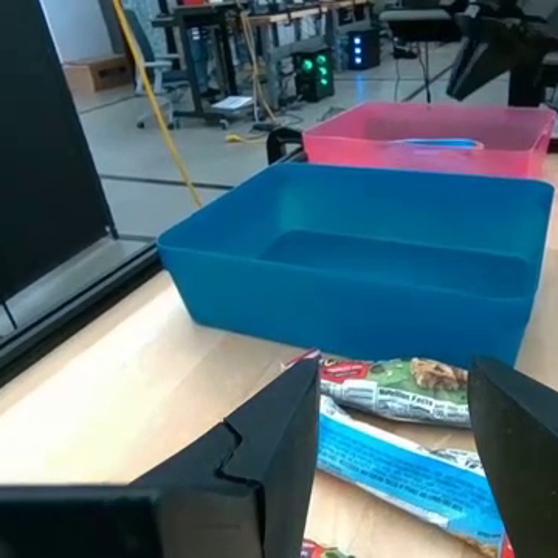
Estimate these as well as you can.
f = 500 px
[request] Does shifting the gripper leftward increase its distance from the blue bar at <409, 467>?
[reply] yes
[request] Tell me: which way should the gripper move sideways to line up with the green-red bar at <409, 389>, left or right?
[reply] right
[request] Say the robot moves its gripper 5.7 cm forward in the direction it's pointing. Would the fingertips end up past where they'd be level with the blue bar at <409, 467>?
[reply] no
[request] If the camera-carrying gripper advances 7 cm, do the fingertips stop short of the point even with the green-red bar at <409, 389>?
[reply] yes
